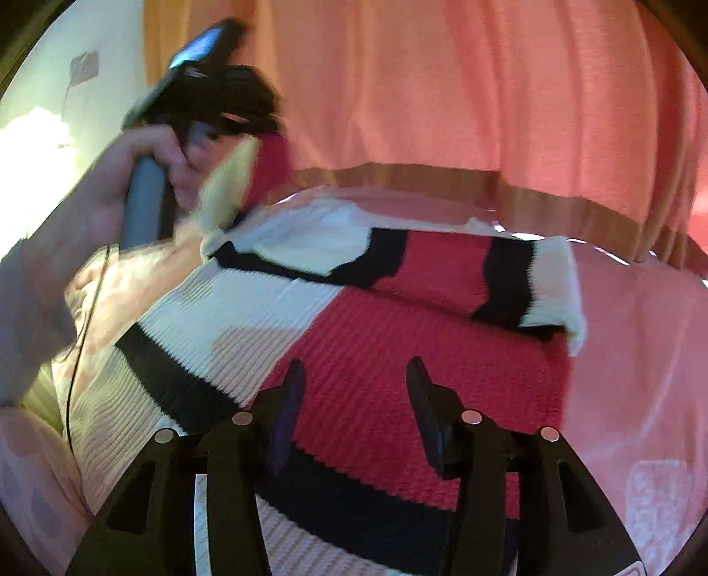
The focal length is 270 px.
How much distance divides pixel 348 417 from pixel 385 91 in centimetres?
45.1

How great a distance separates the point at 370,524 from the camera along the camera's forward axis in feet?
0.406

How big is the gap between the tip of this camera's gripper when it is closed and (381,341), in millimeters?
115

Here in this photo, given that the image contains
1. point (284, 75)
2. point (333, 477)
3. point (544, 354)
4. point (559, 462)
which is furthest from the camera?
point (284, 75)

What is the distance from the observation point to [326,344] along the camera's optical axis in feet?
0.810

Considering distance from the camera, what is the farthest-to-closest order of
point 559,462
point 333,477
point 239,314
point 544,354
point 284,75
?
point 284,75
point 239,314
point 544,354
point 333,477
point 559,462

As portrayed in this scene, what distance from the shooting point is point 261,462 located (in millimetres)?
65

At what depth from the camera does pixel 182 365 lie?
0.794ft

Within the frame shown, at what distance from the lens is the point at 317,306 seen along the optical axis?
11.29 inches

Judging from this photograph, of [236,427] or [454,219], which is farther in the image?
[454,219]

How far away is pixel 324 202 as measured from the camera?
0.501m

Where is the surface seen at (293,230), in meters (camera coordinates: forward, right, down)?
(0.430, -0.104, -0.106)

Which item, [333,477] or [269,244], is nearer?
[333,477]

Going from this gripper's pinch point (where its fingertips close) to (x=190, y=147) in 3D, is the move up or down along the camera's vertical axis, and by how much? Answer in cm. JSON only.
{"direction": "up", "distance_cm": 13.9}

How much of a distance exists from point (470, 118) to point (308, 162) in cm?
31.0

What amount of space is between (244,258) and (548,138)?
1.524 ft

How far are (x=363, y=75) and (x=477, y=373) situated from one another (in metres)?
0.454

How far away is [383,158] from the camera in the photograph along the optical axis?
43.6 centimetres

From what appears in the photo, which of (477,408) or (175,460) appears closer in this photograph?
(175,460)

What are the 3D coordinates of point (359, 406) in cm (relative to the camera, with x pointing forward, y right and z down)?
(19.5, 0.2, 8.4)

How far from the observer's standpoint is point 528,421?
15.6cm

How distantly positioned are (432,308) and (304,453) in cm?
17.6

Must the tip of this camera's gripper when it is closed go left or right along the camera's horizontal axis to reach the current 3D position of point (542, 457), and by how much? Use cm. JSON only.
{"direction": "right", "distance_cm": 5.3}

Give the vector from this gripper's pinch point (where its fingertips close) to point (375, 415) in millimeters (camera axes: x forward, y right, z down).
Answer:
(59, 13, 52)

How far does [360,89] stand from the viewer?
362 mm

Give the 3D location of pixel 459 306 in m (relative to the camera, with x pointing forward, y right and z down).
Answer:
(0.255, 0.100, 0.011)

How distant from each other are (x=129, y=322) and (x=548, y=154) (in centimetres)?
65.5
